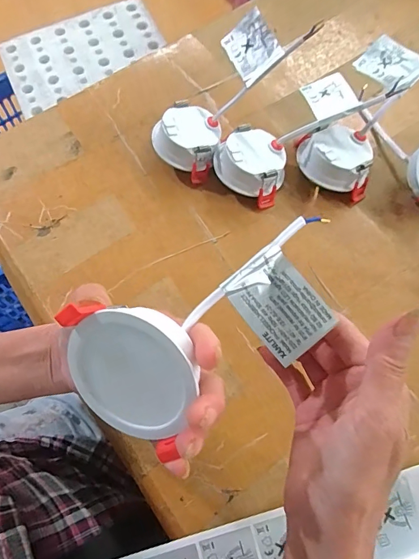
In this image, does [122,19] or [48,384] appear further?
[122,19]

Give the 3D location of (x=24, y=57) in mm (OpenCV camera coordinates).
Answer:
(-442, -521, 967)

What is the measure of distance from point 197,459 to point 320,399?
0.12m

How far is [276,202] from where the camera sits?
0.42 metres

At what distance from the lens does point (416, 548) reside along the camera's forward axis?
0.28m

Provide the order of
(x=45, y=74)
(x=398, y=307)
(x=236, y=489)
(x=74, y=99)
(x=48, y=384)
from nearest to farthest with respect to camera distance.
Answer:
(x=48, y=384)
(x=236, y=489)
(x=398, y=307)
(x=74, y=99)
(x=45, y=74)

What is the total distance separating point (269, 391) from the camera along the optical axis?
1.094 ft

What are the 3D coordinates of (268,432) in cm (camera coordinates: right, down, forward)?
(4.8, 12.7, 32.3)

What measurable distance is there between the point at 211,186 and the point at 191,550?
327 mm

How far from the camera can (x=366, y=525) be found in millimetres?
181

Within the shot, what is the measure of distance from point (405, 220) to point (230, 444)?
27.7 centimetres

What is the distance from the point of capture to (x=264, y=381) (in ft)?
1.11

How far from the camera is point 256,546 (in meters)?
0.28

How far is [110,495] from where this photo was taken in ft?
1.16

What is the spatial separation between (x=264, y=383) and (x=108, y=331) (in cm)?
19.0

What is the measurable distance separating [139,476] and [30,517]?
104mm

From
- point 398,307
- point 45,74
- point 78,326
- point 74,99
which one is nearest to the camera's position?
point 78,326

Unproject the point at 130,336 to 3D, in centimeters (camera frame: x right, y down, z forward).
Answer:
(-3.7, 2.7, 18.2)

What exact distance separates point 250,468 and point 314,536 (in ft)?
0.41

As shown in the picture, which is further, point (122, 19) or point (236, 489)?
point (122, 19)

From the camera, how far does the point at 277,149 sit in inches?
16.22

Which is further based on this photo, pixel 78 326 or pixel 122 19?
pixel 122 19

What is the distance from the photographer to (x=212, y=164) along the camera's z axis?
0.42 meters
